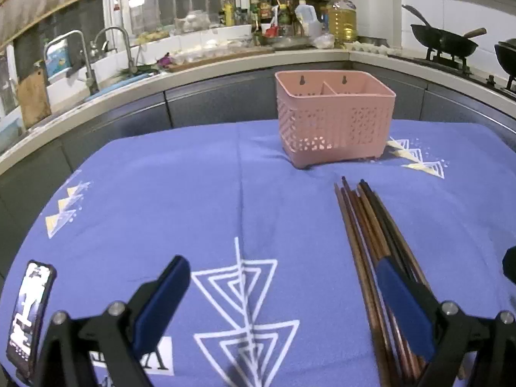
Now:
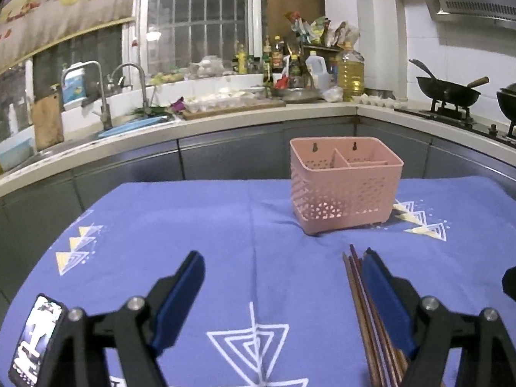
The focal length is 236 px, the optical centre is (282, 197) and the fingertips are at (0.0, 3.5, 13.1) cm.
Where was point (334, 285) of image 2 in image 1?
[328, 216]
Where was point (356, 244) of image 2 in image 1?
[348, 176]
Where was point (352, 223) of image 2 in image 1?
[344, 156]
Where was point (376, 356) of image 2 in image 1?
[374, 294]
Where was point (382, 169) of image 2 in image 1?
[374, 99]
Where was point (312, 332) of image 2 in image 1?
[304, 268]
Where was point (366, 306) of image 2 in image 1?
[361, 241]
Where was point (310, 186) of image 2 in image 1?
[297, 114]
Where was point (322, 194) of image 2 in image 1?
[310, 123]
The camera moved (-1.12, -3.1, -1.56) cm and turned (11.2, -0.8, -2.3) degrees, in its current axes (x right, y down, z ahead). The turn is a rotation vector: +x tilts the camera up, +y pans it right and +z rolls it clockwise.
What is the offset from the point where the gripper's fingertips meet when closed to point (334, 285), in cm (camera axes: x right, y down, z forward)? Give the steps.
Match in image 1: (328, 216)
Lens distortion: too large to triangulate
Depth by eye ≈ 26.0 cm
Right of the camera ≈ 6.1 cm
Down from the camera ≈ 10.3 cm
Offset = (right, down, depth) − fingertips = (6.1, 10.3, 26.0) − (0.0, 3.5, 13.1) = (6.1, 6.8, 12.9) cm
Is that point where the fingertips would close? no
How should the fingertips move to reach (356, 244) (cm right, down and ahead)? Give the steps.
Match in image 1: (348, 176)
Lens distortion: too large to triangulate
Depth by eye ≈ 31.9 cm
Right of the camera ≈ 10.4 cm
Down from the camera ≈ 6.7 cm
Offset = (right, down, depth) − fingertips = (10.4, 6.7, 31.9) − (0.0, 3.5, 13.1) = (10.4, 3.2, 18.8) cm
Is that point where the fingertips would close? no
